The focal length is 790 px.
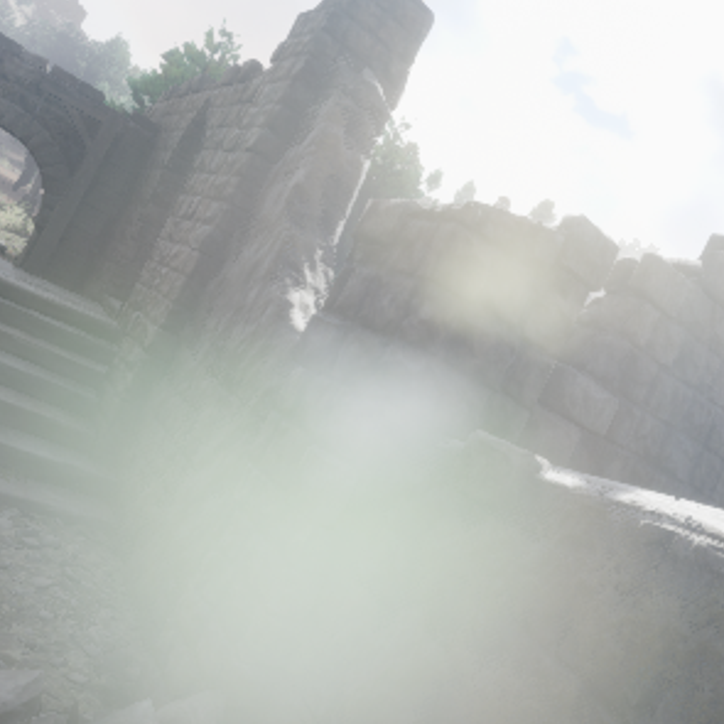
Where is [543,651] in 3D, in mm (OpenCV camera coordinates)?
(904, 1412, 3809)

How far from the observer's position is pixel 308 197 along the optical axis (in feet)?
30.0

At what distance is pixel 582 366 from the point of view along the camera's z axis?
21.3ft

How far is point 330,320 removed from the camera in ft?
20.0

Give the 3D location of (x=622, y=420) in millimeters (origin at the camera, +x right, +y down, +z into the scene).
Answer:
(2351, 519, 6836)

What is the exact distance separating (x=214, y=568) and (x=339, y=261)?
101ft

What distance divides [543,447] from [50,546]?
5.05 m

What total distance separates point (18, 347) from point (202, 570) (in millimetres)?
6193

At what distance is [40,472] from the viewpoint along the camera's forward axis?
957cm

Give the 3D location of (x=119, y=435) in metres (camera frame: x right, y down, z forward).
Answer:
(-3.00, 0.90, 10.35)

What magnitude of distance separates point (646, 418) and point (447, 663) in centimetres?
373

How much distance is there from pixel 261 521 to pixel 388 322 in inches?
68.9

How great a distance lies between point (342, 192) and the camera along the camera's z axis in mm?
9562

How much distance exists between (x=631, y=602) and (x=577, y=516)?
0.55m

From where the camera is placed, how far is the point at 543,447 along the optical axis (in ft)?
21.1

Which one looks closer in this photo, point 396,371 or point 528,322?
point 396,371

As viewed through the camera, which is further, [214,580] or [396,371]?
[214,580]

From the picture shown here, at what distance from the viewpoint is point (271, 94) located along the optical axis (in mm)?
10622

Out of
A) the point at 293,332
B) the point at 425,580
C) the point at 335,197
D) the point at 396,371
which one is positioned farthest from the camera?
the point at 335,197

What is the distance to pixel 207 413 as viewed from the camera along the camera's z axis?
329 inches

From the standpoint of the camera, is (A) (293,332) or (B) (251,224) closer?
(A) (293,332)

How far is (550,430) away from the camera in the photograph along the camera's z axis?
21.0 ft

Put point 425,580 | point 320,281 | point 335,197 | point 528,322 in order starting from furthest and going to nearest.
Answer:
point 335,197
point 320,281
point 528,322
point 425,580
